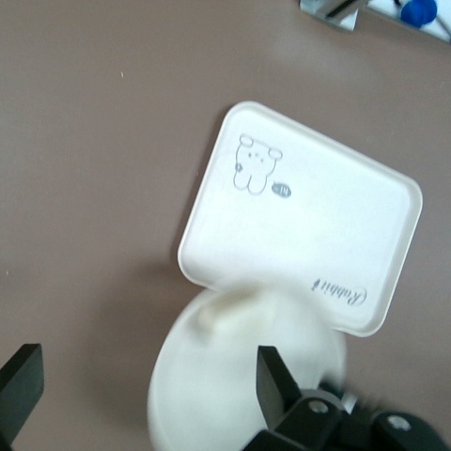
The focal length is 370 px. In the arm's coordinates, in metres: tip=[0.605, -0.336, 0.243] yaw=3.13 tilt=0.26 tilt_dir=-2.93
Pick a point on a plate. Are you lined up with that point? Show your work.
Plate: at (244, 399)
Going straight down, the gripper lands at: (106, 280)
Offset right in the image ≈ 0.097 m
Offset up in the image ≈ -0.081 m
Image right, in the arm's axes = (cos(yaw), sin(yaw)) = (cos(3.13), sin(3.13)) = (-1.000, 0.012)
Image up, in the arm's axes = (-sin(yaw), cos(yaw)) = (-0.012, -1.000)
Move = offset right × image right + offset up × image up = 0.097 × (-1.000, 0.012) + (-0.081) × (-0.012, -1.000) = (-0.096, 0.082) m
Target = tip + move = (0.605, -0.336) + (-0.096, 0.082) = (0.509, -0.254) m
Length of the move = √((-0.096)² + 0.082²) = 0.126 m
Lined up (within 0.02 m)? 0.126 ≥ 0.02, so no
